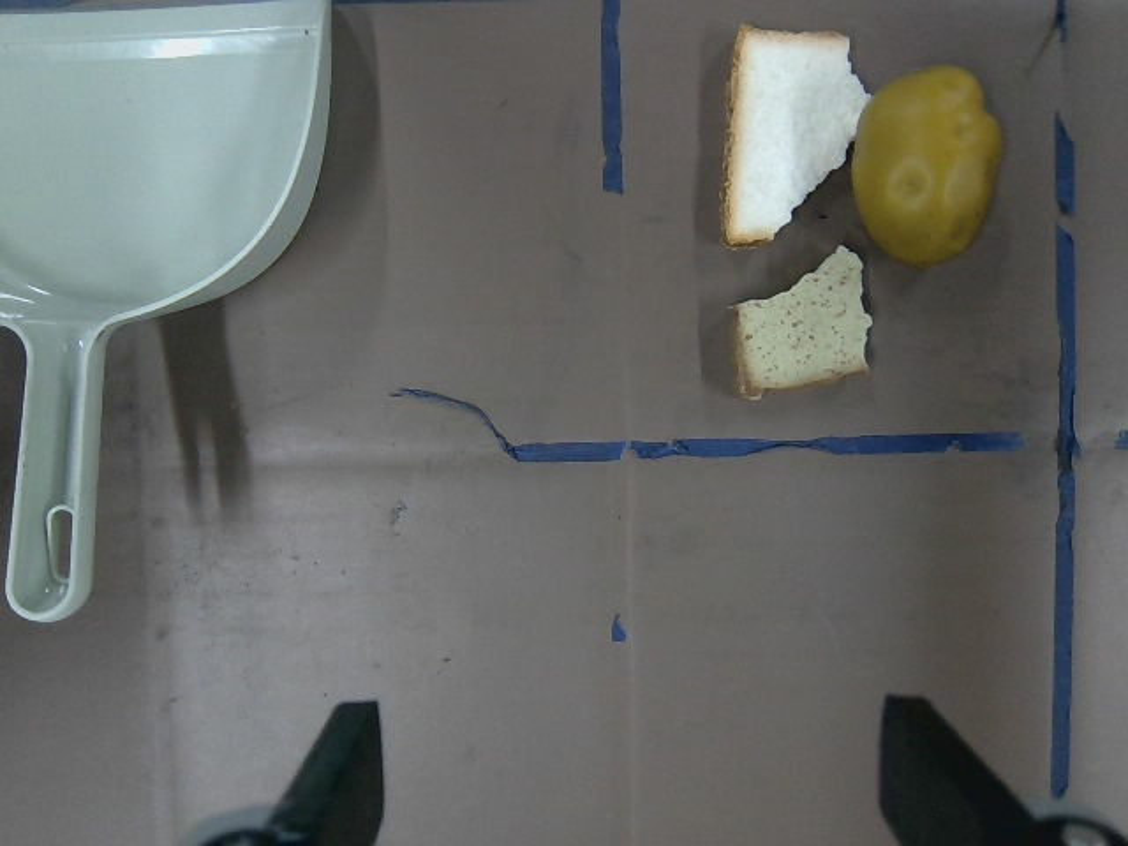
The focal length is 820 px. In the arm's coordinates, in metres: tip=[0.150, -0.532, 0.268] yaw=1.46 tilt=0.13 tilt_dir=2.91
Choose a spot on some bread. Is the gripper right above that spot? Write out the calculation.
Bread: pixel (797, 97)
Spot straight below the gripper: (585, 541)
Offset right in the image ~ 0.111 m
Offset up in the image ~ 0.222 m
Image right, in the arm's axes = (cos(yaw), sin(yaw)) = (cos(1.46), sin(1.46)) = (0.111, 0.994)
Image up, in the arm's axes = (-sin(yaw), cos(yaw)) = (-0.994, 0.111)
Move = offset right * image right + offset up * image up = 0.111 * (0.111, 0.994) + 0.222 * (-0.994, 0.111) = (-0.208, 0.135) m
Target = tip + move = (0.150, -0.532) + (-0.208, 0.135) = (-0.058, -0.397) m
Distance to move = sqrt((-0.208)**2 + 0.135**2) = 0.248 m
Lined up (within 0.02 m)? 0.248 >= 0.02, so no
